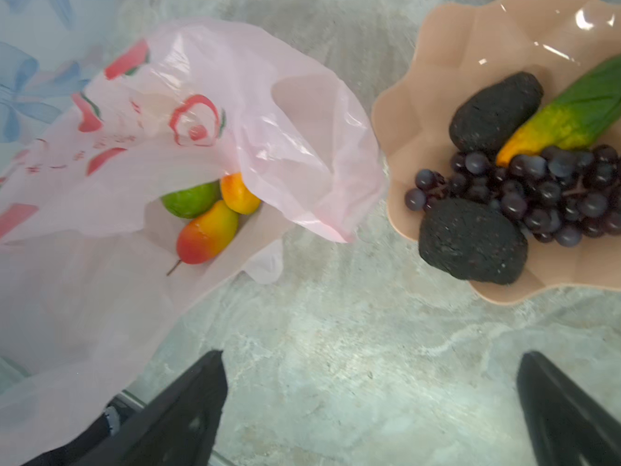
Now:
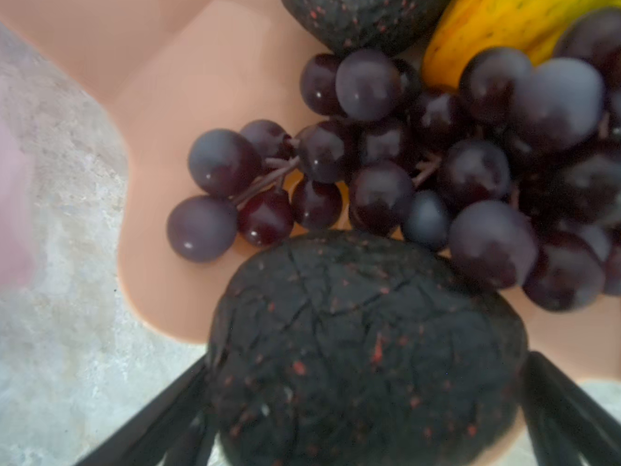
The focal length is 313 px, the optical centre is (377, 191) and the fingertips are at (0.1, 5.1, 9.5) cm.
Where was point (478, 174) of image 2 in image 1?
[512, 188]
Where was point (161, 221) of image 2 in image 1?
[402, 196]
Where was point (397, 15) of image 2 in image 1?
[489, 142]
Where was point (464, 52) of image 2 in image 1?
[510, 155]
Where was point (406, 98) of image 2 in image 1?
[489, 168]
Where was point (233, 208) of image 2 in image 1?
[425, 194]
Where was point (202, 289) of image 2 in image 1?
[413, 222]
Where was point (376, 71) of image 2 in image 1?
[480, 157]
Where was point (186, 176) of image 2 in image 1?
[412, 181]
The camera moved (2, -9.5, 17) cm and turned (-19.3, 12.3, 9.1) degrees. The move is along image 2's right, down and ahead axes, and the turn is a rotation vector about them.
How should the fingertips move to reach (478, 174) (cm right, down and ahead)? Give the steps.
In image 1: (512, 188)
Lens distortion: small
Corrected for the turn = (512, 188) rotated by (19.3, -12.3, -9.1) degrees = (434, 65)
Disparity in y = 65 - 174 = -109 px
Pixels from centre = 65 - 191 = -126 px
Depth = (focal length * move down - pixels from centre * move ahead) / disparity = (313 * (-9.5) - (-126) * 17) / (-109) = (-2973.5 - (-2142)) / (-109) = -831.5 / (-109) = 7.6 cm
Right of the camera = (x - centre x) * depth / focal length = (478 - 377) * 7.6 / 313 = 2.5 cm
Down from the camera = (y - centre y) * depth / focal length = (174 - 191) * 7.6 / 313 = -0.4 cm
Offset = (right, down, depth) - fingertips = (2.5, -0.4, 7.6) - (0.1, 5.1, 9.5) = (2.4, -5.5, -1.9) cm
Between the fingers? no
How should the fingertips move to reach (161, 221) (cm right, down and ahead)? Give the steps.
In image 1: (402, 196)
Lens distortion: small
Corrected for the turn = (402, 196) rotated by (19.3, -12.3, -9.1) degrees = (325, 88)
Disparity in x = 325 - 161 = 164 px
Pixels from centre = 325 - 377 = -52 px
Depth = (focal length * move right - pixels from centre * move ahead) / disparity = (313 * 2 - (-52) * 17) / 164 = (626 - (-884)) / 164 = 1510 / 164 = 9.2 cm
Right of the camera = (x - centre x) * depth / focal length = (161 - 377) * 9.2 / 313 = -6.3 cm
Down from the camera = (y - centre y) * depth / focal length = (221 - 191) * 9.2 / 313 = 0.9 cm
Offset = (right, down, depth) - fingertips = (-6.3, 0.9, 9.2) - (0.1, 5.1, 9.5) = (-6.4, -4.2, -0.3) cm
Between the fingers? no
